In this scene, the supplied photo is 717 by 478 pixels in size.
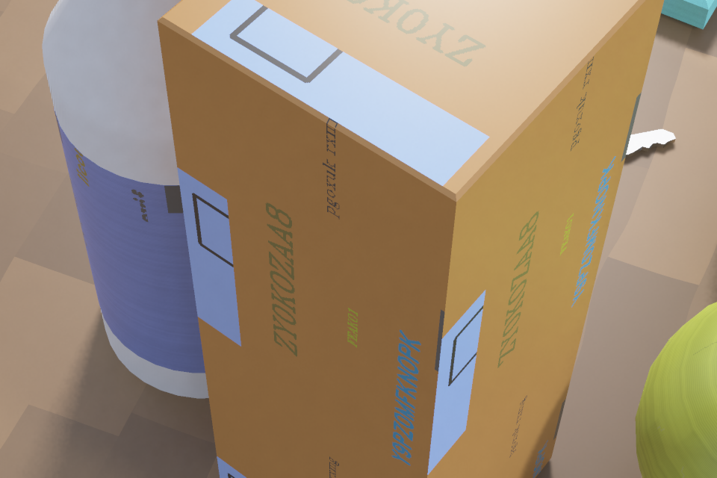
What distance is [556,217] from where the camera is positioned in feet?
1.011

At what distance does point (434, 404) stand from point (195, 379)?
152 mm

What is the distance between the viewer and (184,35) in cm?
27.3

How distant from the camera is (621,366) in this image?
0.461 metres

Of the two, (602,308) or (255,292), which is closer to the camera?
(255,292)

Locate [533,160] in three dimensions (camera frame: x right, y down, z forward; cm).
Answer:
(3.2, -1.4, 27.4)

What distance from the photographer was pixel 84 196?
1.289 ft

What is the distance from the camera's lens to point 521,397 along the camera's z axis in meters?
0.368

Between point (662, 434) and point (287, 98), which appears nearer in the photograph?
point (287, 98)

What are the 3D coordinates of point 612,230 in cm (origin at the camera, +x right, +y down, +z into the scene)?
(8.4, -0.3, 49.2)

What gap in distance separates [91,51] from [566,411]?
187 mm

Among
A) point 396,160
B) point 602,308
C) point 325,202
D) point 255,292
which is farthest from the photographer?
point 602,308

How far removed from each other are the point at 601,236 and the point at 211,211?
0.310ft

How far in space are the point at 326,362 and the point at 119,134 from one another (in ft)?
0.256

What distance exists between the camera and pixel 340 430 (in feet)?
1.135

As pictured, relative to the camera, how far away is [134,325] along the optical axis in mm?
430

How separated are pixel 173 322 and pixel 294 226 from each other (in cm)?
13.4

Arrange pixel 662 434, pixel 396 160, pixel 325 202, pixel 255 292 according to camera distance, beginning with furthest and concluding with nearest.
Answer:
pixel 662 434 → pixel 255 292 → pixel 325 202 → pixel 396 160

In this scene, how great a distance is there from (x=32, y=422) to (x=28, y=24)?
166mm

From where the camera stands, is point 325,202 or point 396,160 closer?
point 396,160

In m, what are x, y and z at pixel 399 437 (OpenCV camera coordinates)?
(0.009, 0.043, 0.328)

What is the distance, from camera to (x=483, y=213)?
10.49 inches

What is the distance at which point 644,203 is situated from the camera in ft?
1.637
